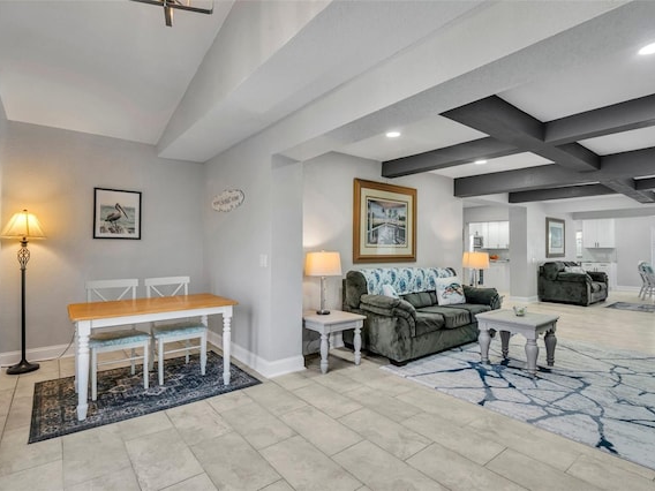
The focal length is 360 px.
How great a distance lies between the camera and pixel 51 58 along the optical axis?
3.05 m

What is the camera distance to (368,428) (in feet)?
8.12

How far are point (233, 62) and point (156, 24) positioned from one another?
856mm

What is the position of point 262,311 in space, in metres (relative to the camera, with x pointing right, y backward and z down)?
(-0.64, -3.56, 0.66)

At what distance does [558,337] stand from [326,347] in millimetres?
3724

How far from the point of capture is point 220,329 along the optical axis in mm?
4471

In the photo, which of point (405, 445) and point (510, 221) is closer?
point (405, 445)

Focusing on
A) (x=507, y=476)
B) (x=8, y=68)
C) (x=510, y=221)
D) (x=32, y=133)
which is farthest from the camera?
(x=510, y=221)

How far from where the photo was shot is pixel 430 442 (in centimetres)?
230

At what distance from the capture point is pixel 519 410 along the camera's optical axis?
277 cm

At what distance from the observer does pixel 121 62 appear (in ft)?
10.5

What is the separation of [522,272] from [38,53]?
9182mm

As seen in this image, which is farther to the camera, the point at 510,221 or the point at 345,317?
the point at 510,221

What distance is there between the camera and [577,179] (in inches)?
205

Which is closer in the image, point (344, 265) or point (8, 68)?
point (8, 68)

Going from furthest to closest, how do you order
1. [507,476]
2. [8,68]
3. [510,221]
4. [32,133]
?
[510,221] > [32,133] > [8,68] > [507,476]

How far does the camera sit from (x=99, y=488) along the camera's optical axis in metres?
1.84

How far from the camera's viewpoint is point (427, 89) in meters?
1.98

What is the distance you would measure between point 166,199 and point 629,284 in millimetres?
13247

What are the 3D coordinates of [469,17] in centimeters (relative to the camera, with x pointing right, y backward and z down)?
(69, -177, -111)

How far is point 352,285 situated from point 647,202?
23.6ft

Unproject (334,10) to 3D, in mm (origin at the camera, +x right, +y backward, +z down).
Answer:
(34, -1677, -1086)

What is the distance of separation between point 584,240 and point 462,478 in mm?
12637
